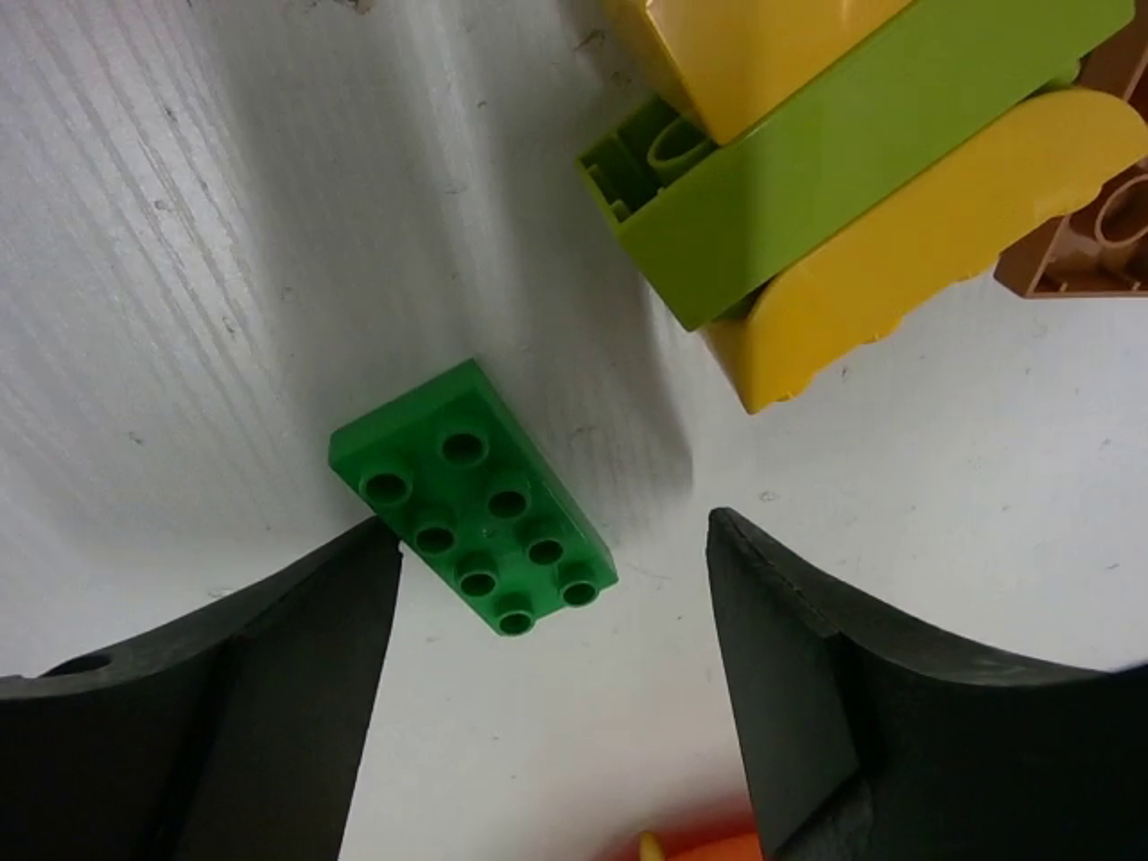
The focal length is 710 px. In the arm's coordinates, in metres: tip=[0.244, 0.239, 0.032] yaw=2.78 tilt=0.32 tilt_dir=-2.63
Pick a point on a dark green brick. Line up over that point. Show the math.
Dark green brick: at (474, 497)
Going straight down, the gripper lands at: (552, 527)
Offset right in the picture ≈ -0.015 m
Offset up in the picture ≈ 0.015 m
Picture right, in the arm's axes = (cos(yaw), sin(yaw)) = (cos(2.78), sin(2.78)) = (-0.935, 0.354)
Picture up, in the arm's axes = (-sin(yaw), cos(yaw)) = (-0.354, -0.935)
Move = offset right × picture right + offset up × picture up = -0.015 × (-0.935, 0.354) + 0.015 × (-0.354, -0.935) = (0.009, -0.019) m
New position = tip + move = (0.244, 0.239) + (0.009, -0.019) = (0.253, 0.220) m
Distance to move = √(0.009² + (-0.019)²) = 0.021 m
Lined up before moving (within 0.02 m)? 0.021 ≥ 0.02, so no
